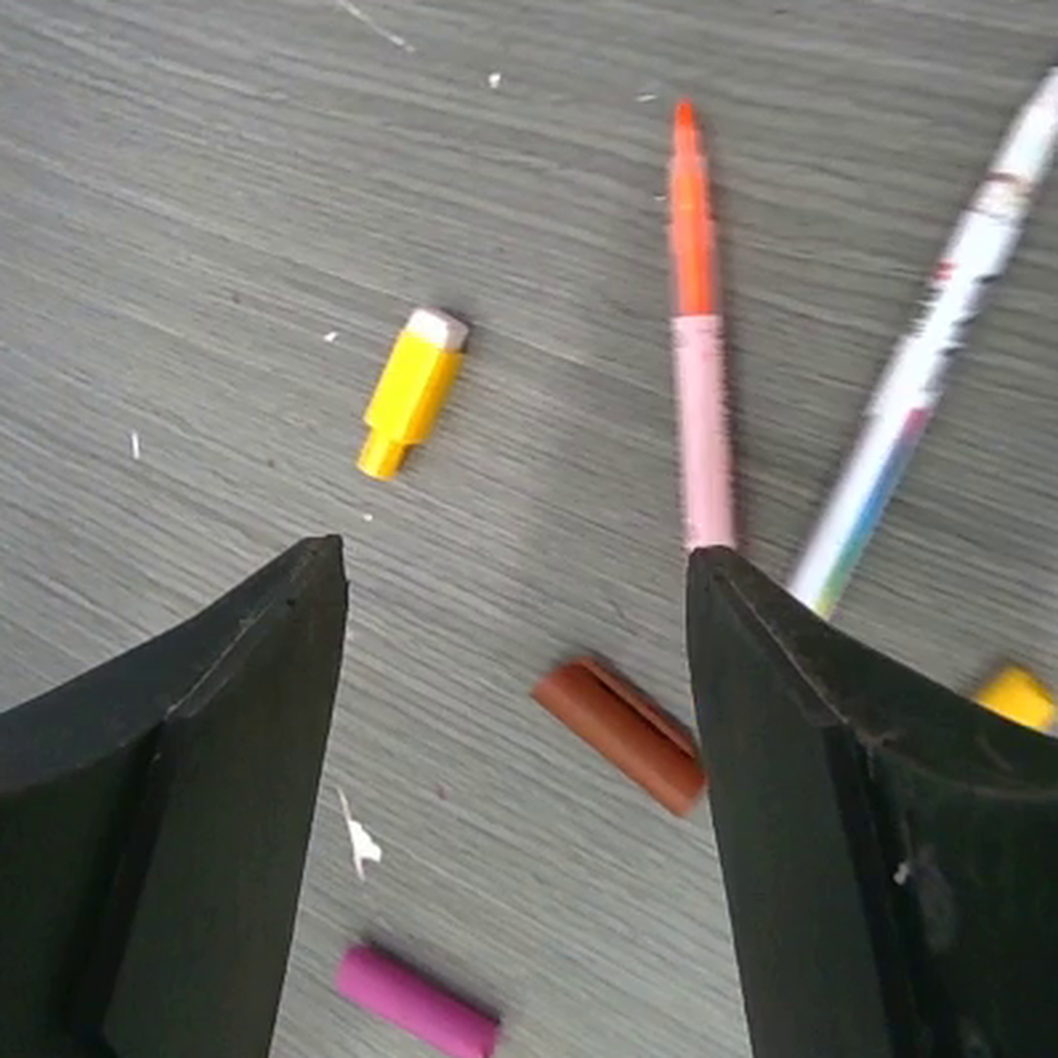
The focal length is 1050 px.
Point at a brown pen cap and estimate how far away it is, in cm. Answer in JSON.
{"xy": [623, 732], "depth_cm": 22.3}
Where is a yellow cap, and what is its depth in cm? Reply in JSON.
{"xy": [408, 392], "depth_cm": 23.8}
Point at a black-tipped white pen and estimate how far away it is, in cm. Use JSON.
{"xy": [939, 336], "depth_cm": 19.6}
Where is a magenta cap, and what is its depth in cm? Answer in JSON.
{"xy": [418, 1003], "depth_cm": 24.9}
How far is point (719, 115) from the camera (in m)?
0.218
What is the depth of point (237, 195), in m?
0.267
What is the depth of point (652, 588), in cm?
22.9
